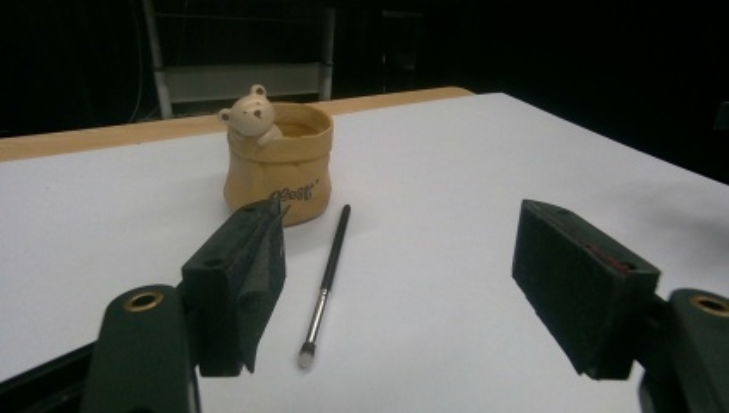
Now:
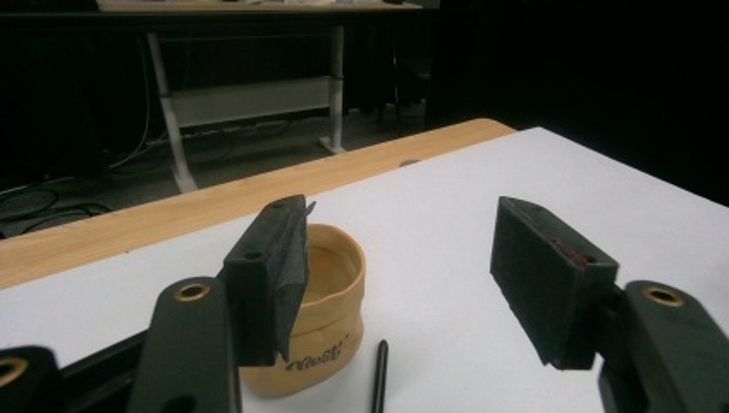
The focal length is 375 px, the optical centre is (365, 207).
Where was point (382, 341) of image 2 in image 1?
[346, 206]
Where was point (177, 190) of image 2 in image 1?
hidden
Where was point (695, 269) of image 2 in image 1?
[608, 187]
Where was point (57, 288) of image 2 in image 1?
[82, 161]
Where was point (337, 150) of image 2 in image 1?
hidden
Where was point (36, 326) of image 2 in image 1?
[68, 180]
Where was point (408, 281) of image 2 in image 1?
[371, 177]
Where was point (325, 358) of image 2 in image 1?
[300, 197]
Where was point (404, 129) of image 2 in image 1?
hidden
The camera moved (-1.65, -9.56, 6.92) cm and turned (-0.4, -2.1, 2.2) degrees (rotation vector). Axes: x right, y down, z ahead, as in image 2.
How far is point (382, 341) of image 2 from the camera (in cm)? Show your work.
Same point in image 1: (346, 206)
Lens distortion: small
Corrected for the turn = (346, 206) rotated by (0.4, 2.1, -2.2) degrees = (360, 204)
Shift in y = 204 - 341 = -137 px
Pixels from centre = 204 - 207 = -3 px
Depth = (focal length * move down - pixels from centre * move ahead) / shift = (375 * (-9.56) - (-3) * 6.92) / (-137) = (-3585 - (-20.76)) / (-137) = -3564.24 / (-137) = 26.0 cm
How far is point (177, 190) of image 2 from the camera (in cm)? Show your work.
Same point in image 1: hidden, so can't triangulate
Depth by eye ~ 159.8 cm
